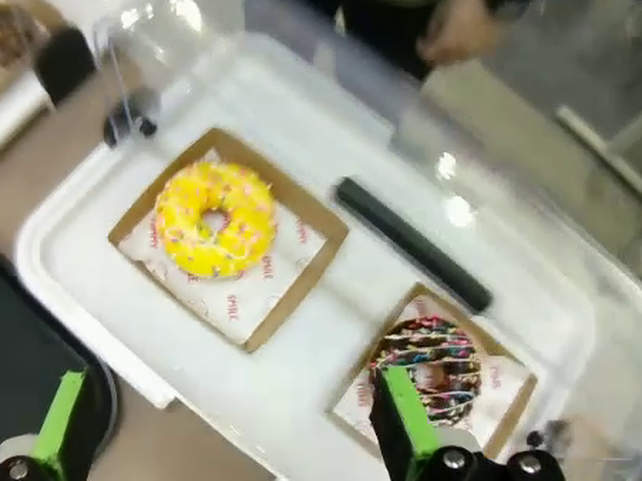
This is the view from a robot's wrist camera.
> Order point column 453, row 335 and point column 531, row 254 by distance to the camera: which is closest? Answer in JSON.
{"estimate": "point column 531, row 254"}
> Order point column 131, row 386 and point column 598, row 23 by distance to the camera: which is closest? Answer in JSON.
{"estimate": "point column 131, row 386"}
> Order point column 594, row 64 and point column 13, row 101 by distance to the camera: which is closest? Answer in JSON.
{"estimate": "point column 13, row 101"}
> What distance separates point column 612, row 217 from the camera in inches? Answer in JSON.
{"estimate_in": 62.6}
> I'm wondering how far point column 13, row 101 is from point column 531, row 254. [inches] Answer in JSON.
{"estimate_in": 16.6}
